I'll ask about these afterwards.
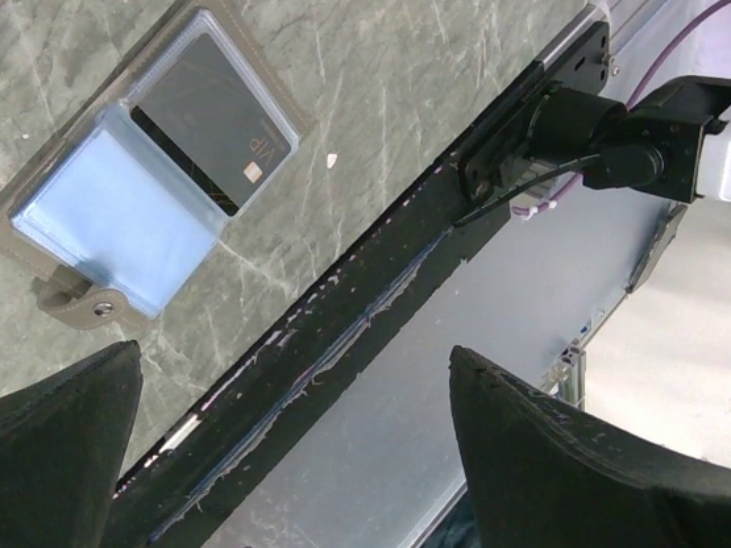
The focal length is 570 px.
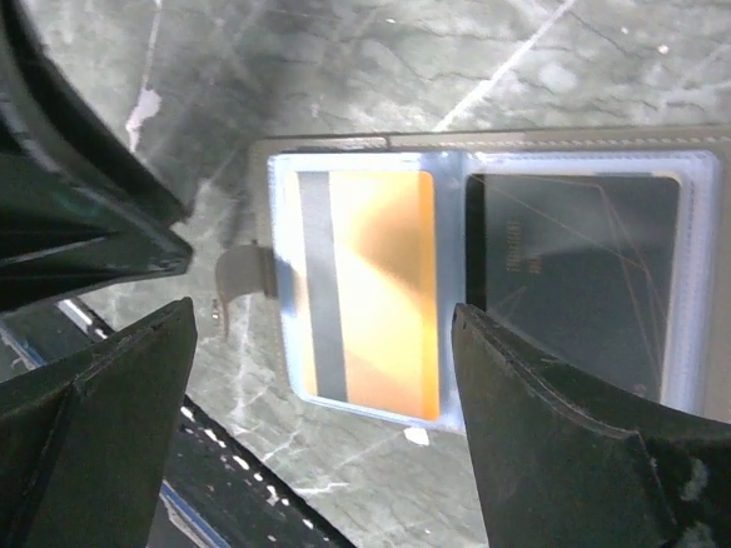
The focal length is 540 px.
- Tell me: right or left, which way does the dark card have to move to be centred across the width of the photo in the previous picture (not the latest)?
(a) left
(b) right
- (b)
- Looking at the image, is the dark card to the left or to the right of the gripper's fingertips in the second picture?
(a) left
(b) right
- (b)
